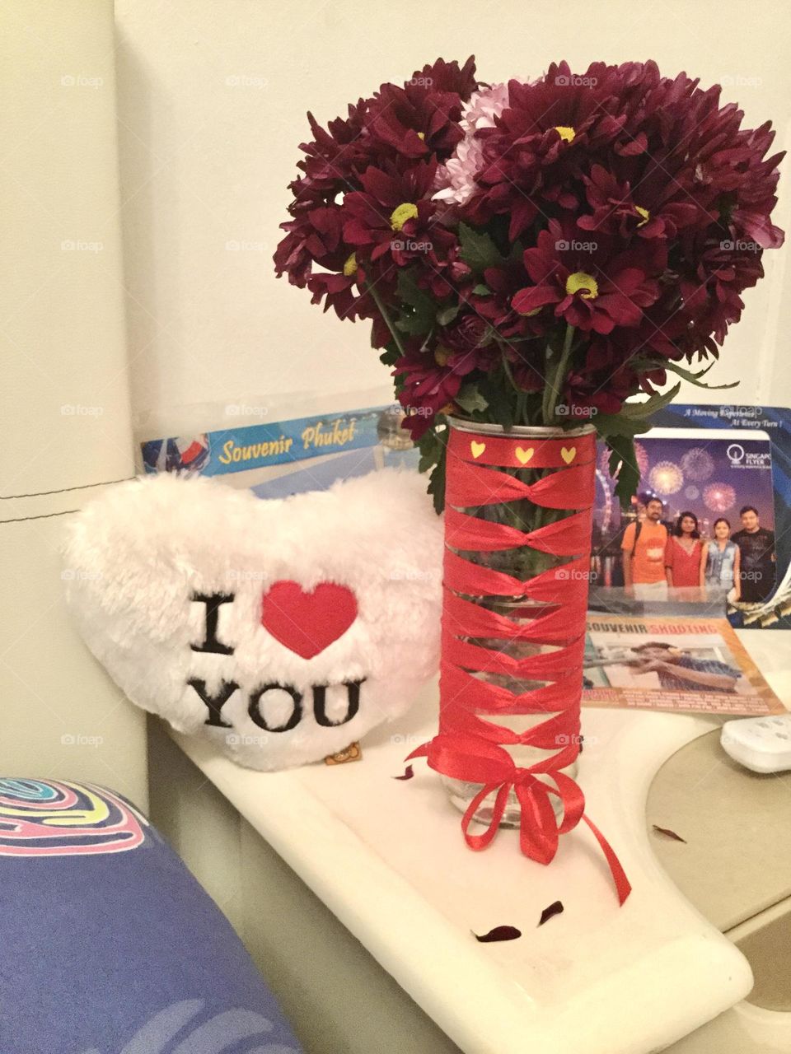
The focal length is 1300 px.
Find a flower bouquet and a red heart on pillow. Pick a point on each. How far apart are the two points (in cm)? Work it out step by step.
Flower bouquet: at (528, 349), depth ≈ 70.1 cm
Red heart on pillow: at (308, 616), depth ≈ 81.6 cm
Offset in the image plane ≈ 19.7 cm
Depth offset = 81.6 − 70.1 = 11.5 cm
Straight-line distance = √(offset in the image plane² + depth offset²) = √(19.7² + 11.5²) = 22.8 cm
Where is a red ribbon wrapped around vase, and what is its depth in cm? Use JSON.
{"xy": [516, 633], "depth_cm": 74.2}
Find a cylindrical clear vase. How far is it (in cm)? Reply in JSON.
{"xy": [522, 616], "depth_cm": 76.0}
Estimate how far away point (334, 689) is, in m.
0.828
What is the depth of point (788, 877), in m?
0.757
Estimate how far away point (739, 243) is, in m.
0.682
